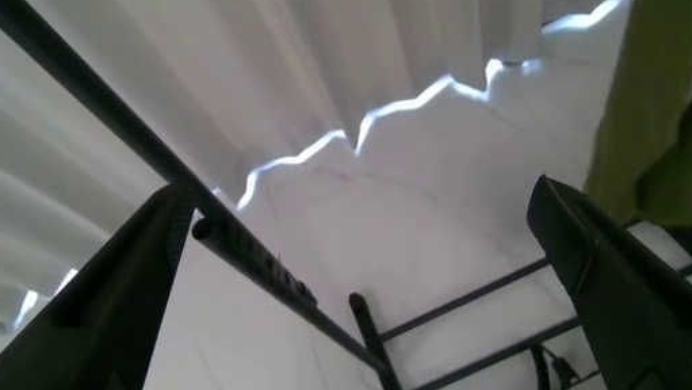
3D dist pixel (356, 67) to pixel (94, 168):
31 in
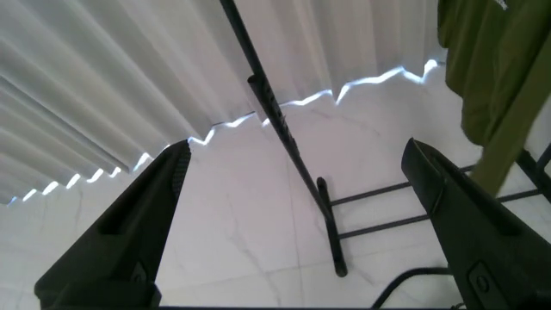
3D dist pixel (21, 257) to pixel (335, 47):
81 in
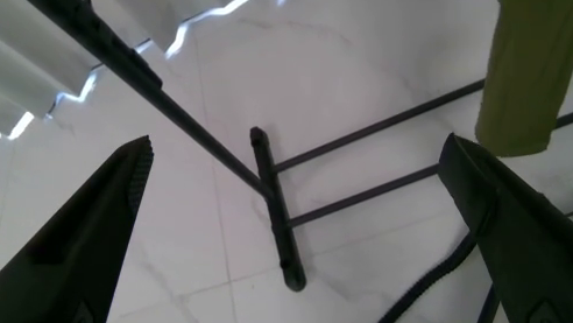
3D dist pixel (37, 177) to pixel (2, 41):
17 in
